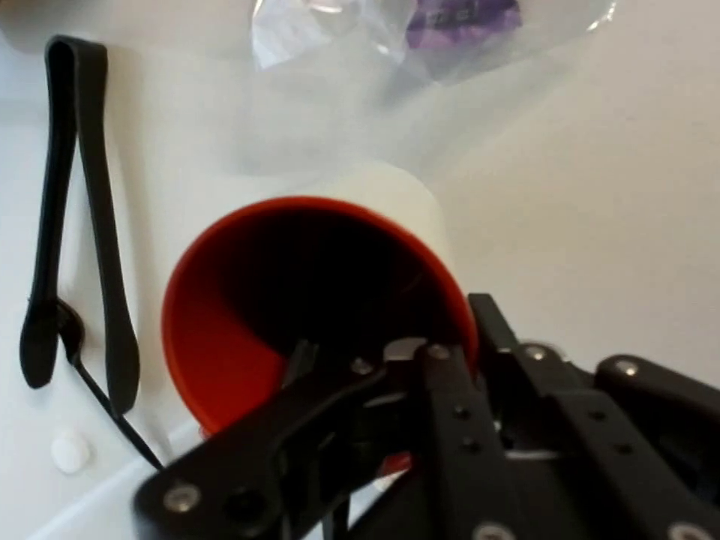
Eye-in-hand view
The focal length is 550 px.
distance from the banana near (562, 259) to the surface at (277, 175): Not in this picture.
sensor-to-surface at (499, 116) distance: 25 cm.
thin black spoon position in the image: (121, 428)
